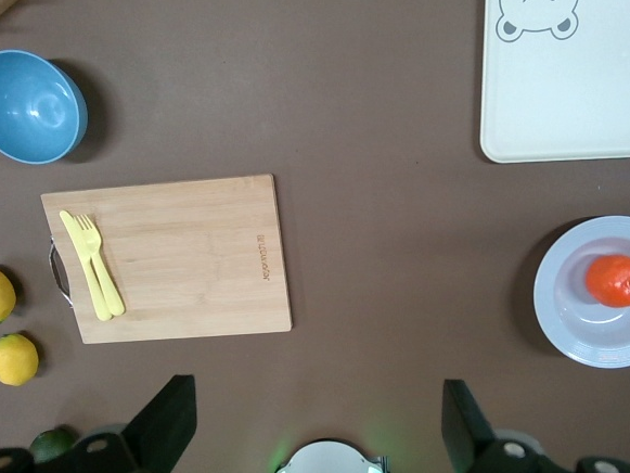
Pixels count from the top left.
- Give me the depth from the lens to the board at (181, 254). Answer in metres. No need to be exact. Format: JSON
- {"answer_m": 0.61}
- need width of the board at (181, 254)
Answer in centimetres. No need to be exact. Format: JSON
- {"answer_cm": 24}
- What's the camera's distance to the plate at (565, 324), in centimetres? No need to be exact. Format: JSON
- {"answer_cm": 63}
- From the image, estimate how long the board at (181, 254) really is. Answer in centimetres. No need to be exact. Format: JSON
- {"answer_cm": 35}
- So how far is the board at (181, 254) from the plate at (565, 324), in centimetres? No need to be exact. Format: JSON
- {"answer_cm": 58}
